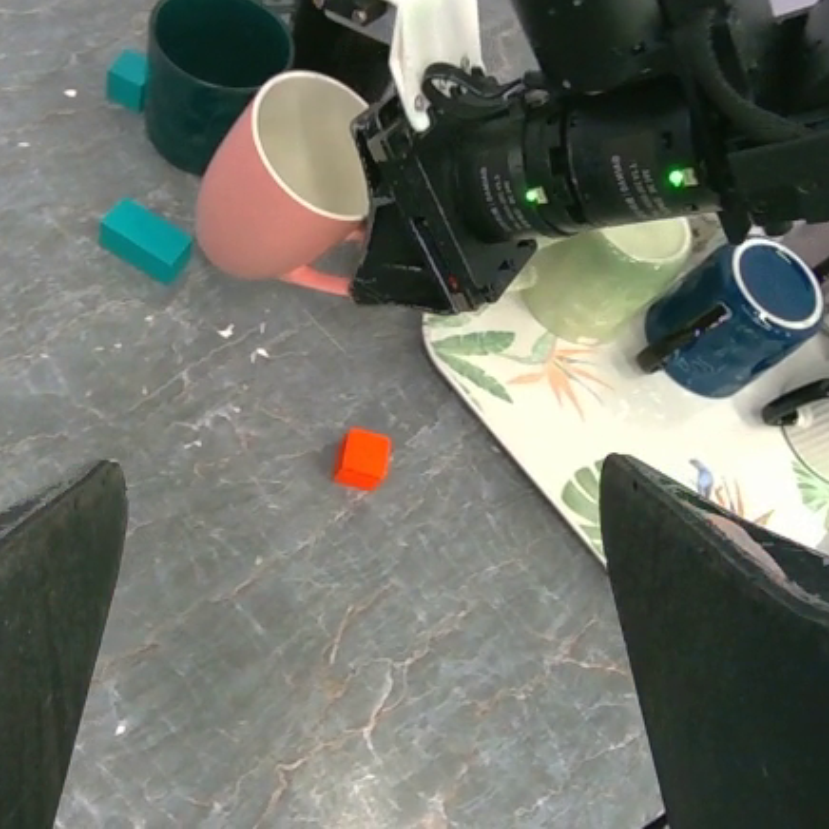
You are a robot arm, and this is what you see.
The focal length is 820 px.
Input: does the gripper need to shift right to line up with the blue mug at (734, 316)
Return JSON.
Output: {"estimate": true}
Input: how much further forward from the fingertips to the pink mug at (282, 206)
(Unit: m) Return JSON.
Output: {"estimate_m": 0.233}
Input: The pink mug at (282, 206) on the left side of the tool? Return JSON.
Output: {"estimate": true}
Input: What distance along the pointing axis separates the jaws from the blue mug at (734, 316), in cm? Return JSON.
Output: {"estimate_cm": 28.0}
